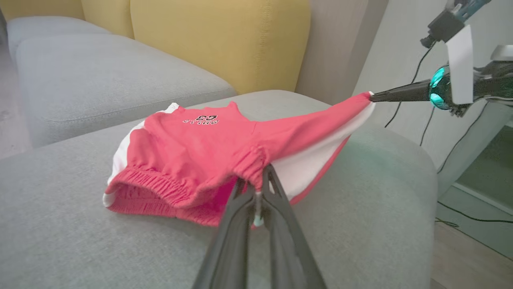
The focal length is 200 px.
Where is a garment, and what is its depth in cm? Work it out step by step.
Location: (186, 151)
Endpoints: (113, 168), (335, 156)
Apparent size = √((335 − 113)² + (168 − 156)²) = 222 px
Actual size ≈ 22.1 cm
Distance from the camera = focal length × actual size / apparent size = 200 × 22.1 / 222 = 19.9 cm
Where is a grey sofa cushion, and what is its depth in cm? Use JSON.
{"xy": [98, 79], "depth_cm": 51.1}
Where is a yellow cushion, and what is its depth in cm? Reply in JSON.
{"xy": [241, 37], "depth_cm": 67.5}
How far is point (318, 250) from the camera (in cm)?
19.5
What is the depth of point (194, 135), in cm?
27.8
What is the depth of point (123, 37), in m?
1.089
